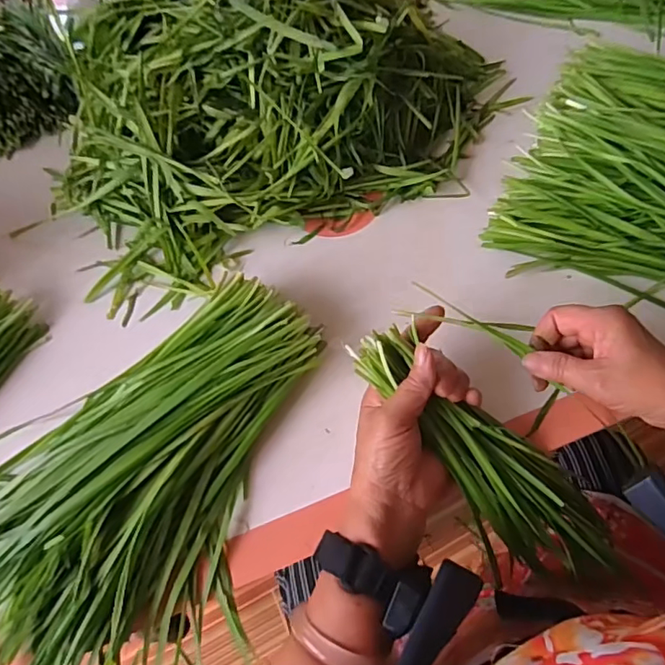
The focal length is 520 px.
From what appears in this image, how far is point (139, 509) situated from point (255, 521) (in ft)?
0.257

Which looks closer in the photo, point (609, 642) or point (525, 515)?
point (609, 642)

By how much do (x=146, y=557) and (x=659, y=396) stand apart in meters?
0.360

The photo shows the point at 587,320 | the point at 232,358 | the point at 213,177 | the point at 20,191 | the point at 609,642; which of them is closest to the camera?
the point at 609,642

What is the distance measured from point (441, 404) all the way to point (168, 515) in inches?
8.14

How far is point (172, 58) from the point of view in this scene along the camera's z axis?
51.3cm

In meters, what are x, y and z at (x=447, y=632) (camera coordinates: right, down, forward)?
(0.073, 0.185, 0.302)

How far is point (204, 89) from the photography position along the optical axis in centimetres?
49.9

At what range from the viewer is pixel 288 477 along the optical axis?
0.405 meters

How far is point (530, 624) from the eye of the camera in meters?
0.336

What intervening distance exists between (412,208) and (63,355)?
0.338 metres

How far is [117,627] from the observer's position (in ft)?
1.197

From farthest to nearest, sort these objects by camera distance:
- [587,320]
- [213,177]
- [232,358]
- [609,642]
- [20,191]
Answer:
[20,191]
[213,177]
[232,358]
[587,320]
[609,642]

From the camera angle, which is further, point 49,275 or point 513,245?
point 49,275

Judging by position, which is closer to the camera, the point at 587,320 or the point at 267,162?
the point at 587,320

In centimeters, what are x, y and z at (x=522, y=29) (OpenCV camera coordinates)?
(24.0, -37.0, 63.3)

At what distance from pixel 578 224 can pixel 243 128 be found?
1.034ft

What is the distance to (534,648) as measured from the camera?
0.263m

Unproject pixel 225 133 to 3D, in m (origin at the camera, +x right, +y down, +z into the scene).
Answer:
(-0.090, -0.182, 0.523)

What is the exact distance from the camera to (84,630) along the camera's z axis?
1.199ft

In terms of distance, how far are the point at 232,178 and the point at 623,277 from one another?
36.5 centimetres

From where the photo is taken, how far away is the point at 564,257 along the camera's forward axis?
17.39 inches

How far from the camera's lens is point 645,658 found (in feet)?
0.697
